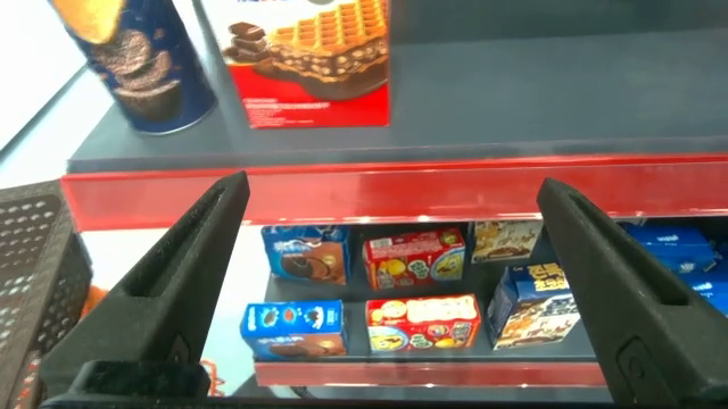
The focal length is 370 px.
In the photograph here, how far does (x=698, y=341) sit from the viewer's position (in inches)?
2.68

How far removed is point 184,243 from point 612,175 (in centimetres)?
21.1

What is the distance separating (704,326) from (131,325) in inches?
4.34

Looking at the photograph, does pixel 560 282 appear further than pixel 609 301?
Yes

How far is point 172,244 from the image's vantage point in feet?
0.297

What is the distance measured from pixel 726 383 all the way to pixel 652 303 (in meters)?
0.017

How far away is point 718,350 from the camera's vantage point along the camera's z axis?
67 mm

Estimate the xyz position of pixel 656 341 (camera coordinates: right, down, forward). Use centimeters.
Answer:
(5.8, 2.6, 7.2)

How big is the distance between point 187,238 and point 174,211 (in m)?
0.138

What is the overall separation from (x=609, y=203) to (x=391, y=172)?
0.413 feet

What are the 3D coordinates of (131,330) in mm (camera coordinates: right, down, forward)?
(-44, 23, 70)

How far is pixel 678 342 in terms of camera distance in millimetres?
68

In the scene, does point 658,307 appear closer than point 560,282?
Yes

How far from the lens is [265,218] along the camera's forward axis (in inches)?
8.27

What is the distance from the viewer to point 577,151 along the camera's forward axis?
199 mm

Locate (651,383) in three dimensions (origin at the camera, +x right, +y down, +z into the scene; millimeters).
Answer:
(58, 35, 73)

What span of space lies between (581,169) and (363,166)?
11.7cm

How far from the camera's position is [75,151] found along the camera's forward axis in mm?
217

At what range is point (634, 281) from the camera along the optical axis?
81 mm

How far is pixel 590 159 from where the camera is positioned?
0.650ft
